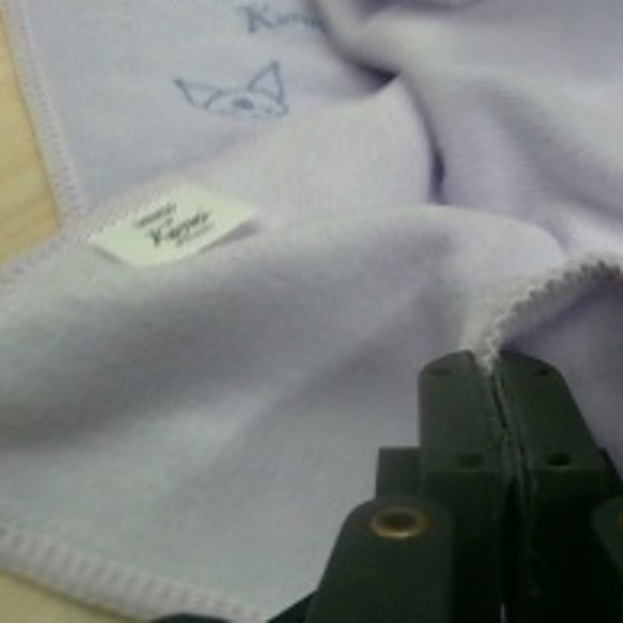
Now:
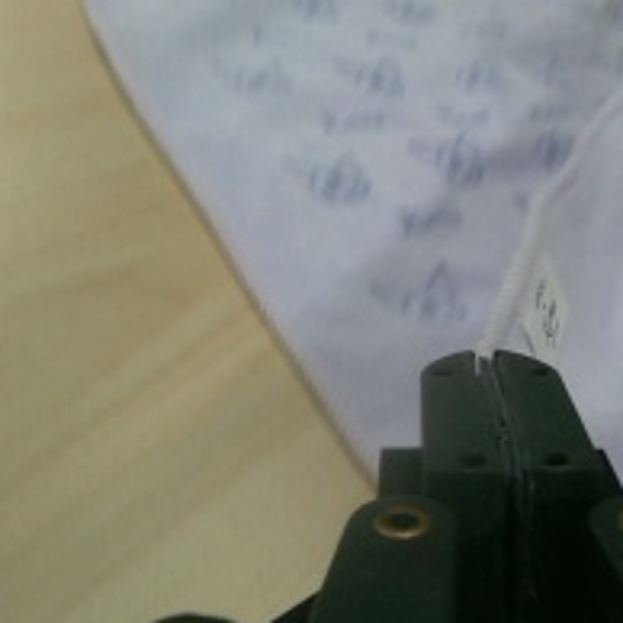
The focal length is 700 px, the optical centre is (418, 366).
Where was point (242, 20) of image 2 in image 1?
out of view
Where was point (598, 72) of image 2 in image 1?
out of view
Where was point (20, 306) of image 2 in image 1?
out of view
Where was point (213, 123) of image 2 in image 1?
out of view
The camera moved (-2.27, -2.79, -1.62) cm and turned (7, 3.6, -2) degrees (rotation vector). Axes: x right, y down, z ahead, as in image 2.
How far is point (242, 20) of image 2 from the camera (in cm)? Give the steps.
Same point in image 1: out of view, so can't triangulate
Depth by eye ≈ 29.5 cm
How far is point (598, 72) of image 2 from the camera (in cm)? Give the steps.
Same point in image 1: out of view, so can't triangulate
Depth by eye ≈ 35.7 cm
